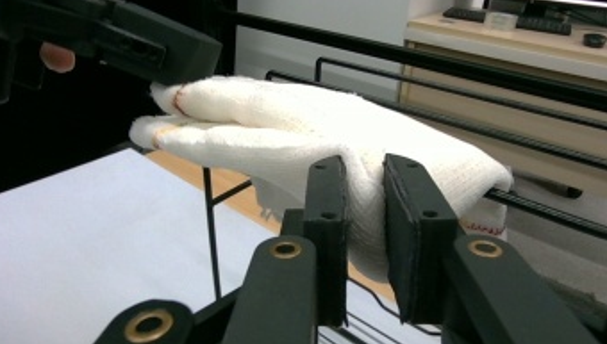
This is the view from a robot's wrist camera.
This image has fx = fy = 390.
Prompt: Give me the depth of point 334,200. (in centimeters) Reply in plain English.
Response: Looking through the camera, point 334,200 is about 8.2 centimeters away.

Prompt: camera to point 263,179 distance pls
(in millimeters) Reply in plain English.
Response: In camera coordinates, point 263,179 has a depth of 134 millimeters.

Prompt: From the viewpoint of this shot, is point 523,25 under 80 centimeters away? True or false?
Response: False

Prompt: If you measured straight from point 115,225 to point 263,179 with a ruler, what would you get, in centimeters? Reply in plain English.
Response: Point 115,225 and point 263,179 are 44.8 centimeters apart.

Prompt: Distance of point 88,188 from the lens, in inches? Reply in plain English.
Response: Looking through the camera, point 88,188 is about 23.1 inches away.

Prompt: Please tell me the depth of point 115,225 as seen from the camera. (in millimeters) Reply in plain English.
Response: The depth of point 115,225 is 515 millimeters.

